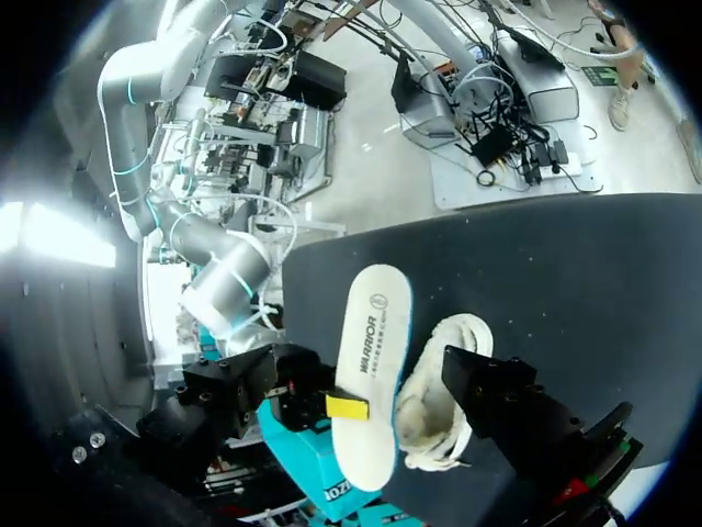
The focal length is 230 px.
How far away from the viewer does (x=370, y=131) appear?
144.8 centimetres

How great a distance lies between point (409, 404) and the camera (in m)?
0.248

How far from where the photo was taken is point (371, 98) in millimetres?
1430

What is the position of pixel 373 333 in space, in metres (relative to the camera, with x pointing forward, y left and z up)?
(0.187, -0.013, -0.052)

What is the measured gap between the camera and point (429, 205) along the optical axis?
113.9 centimetres

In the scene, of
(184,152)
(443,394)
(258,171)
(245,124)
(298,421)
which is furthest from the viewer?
(258,171)

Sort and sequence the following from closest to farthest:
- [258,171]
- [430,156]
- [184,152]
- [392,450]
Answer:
[392,450]
[430,156]
[184,152]
[258,171]

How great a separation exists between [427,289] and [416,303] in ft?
0.098

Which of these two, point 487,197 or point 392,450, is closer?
point 392,450

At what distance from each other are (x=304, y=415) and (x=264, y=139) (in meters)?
2.178

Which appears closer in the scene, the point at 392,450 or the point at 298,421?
the point at 392,450

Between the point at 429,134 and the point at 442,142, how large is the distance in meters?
0.095

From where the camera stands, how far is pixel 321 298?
538 mm

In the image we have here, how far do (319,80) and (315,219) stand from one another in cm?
127.3

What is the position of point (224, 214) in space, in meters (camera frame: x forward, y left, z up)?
(3.919, 2.626, 1.091)

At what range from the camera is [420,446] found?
7.63 inches

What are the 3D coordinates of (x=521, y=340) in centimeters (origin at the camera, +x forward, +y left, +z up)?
(21.9, -19.6, -8.5)

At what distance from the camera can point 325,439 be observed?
0.328 m

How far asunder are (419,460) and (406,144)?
1438 mm

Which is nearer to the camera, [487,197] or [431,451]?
[431,451]

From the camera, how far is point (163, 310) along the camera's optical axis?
3.414 m

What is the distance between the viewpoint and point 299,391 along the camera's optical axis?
0.234 m

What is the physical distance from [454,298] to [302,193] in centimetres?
195.7
